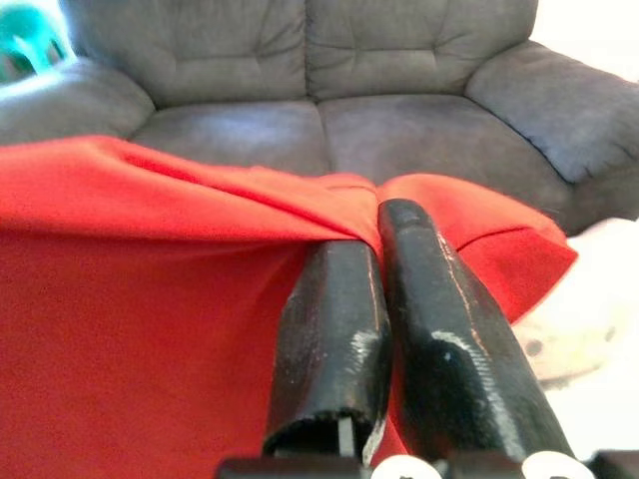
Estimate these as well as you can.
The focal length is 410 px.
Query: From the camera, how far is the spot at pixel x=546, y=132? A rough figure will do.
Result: approximately 90cm
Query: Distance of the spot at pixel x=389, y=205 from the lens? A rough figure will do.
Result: approximately 9cm
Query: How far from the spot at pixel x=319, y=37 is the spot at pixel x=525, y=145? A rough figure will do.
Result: approximately 63cm
